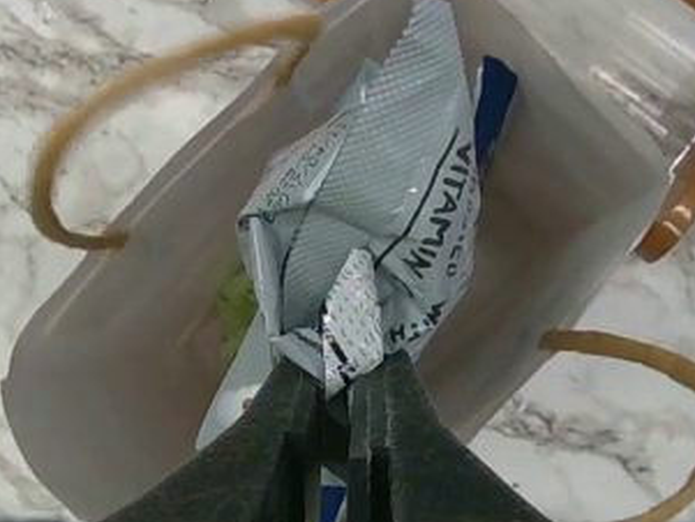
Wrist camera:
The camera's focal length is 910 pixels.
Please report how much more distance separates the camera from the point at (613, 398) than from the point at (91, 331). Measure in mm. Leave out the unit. 155
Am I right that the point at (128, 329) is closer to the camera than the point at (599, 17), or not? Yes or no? yes
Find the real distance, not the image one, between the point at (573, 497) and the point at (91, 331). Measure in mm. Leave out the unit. 245
